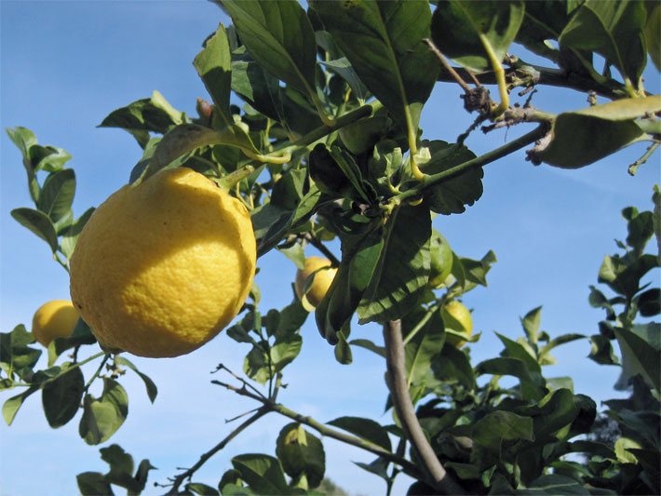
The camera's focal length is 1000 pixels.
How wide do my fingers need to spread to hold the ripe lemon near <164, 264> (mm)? 76 millimeters
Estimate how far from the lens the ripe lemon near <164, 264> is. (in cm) 38.8 centimeters
